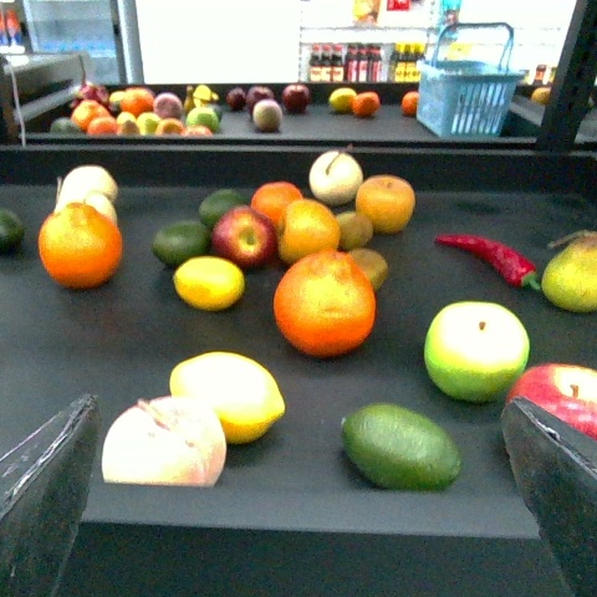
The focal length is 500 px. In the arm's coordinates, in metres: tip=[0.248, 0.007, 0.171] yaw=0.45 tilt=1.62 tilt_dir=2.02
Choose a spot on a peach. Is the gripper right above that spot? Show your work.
Peach: at (166, 444)
Spot straight below the gripper: below the image
Offset right in the image ≈ -0.070 m
Offset up in the image ≈ 0.152 m
Image right, in the arm's axes = (cos(yaw), sin(yaw)) = (cos(0.45), sin(0.45)) = (0.900, 0.435)
Image up, in the arm's axes = (-sin(yaw), cos(yaw)) = (-0.435, 0.900)
Move = offset right × image right + offset up × image up = -0.070 × (0.900, 0.435) + 0.152 × (-0.435, 0.900) = (-0.129, 0.106) m
Target = tip + move = (0.248, 0.007) + (-0.129, 0.106) = (0.119, 0.113) m
Distance to move = √((-0.129)² + 0.106²) = 0.167 m
Lined up (within 0.02 m)? 0.167 ≥ 0.02, so no
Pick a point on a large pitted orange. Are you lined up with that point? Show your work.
Large pitted orange: at (323, 304)
Spot straight below the gripper: below the image
Offset right in the image ≈ 0.047 m
Offset up in the image ≈ 0.327 m
Image right, in the arm's axes = (cos(yaw), sin(yaw)) = (cos(0.45), sin(0.45)) = (0.900, 0.435)
Image up, in the arm's axes = (-sin(yaw), cos(yaw)) = (-0.435, 0.900)
Move = offset right × image right + offset up × image up = 0.047 × (0.900, 0.435) + 0.327 × (-0.435, 0.900) = (-0.100, 0.315) m
Target = tip + move = (0.248, 0.007) + (-0.100, 0.315) = (0.148, 0.322) m
Distance to move = √((-0.100)² + 0.315²) = 0.330 m
Lined up (within 0.02 m)? 0.330 ≥ 0.02, so no
